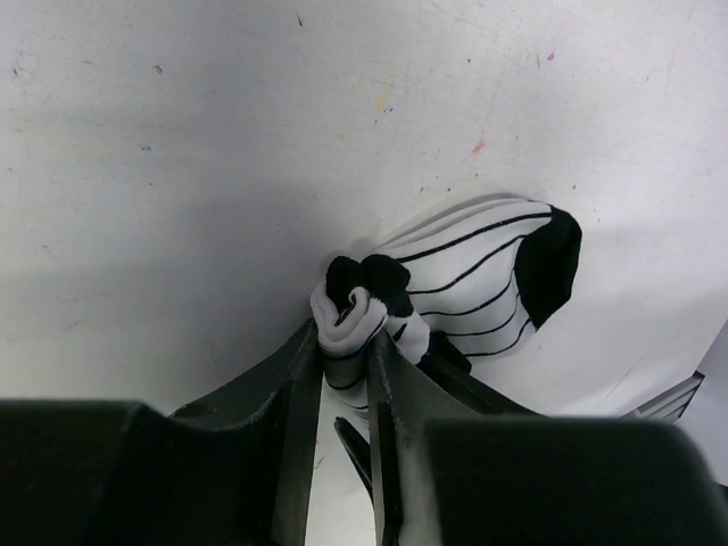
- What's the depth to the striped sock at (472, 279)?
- 17.1 cm.
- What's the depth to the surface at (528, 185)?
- 18.6 cm.
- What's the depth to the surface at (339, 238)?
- 14.4 cm.
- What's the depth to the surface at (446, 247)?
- 16.2 cm.
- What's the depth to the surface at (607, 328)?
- 31.2 cm.
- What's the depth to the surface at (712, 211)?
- 32.1 cm.
